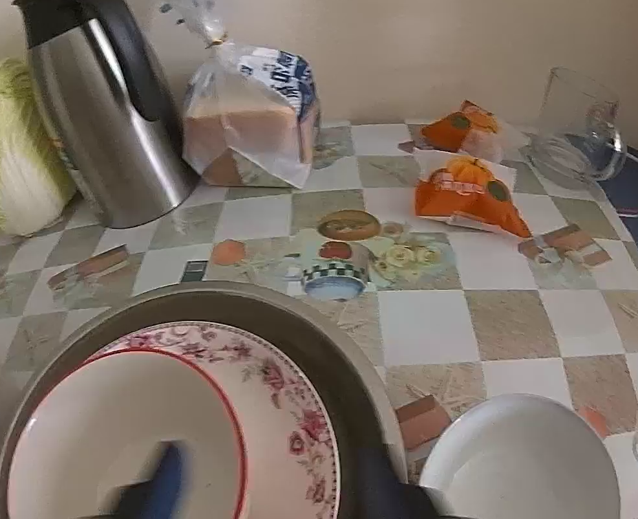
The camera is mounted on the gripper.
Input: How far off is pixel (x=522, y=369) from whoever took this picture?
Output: 9.5 in
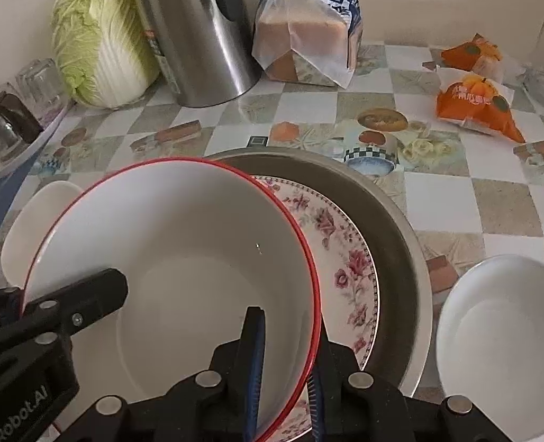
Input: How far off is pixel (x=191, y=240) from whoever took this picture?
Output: 6.1 in
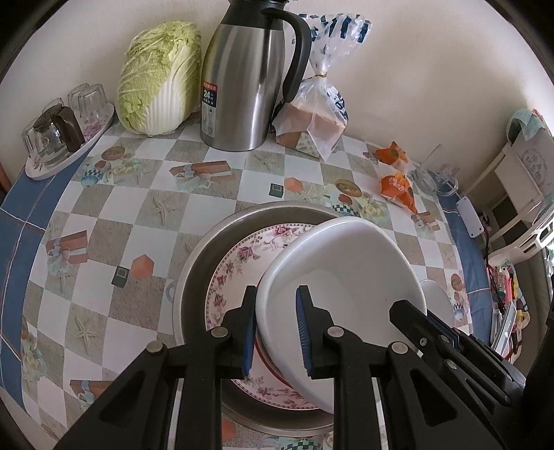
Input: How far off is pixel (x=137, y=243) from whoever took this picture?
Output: 8.9 in
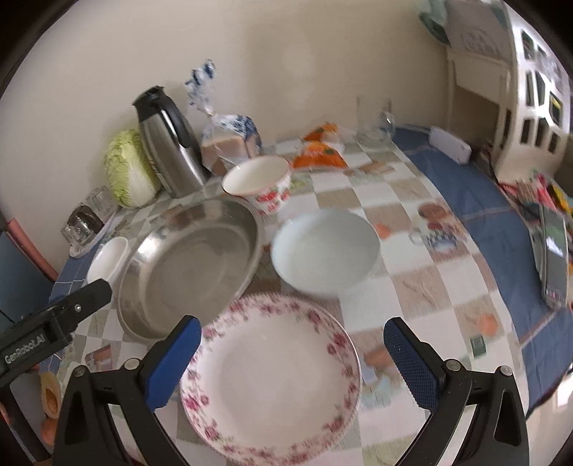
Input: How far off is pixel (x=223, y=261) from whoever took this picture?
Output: 10.9 in
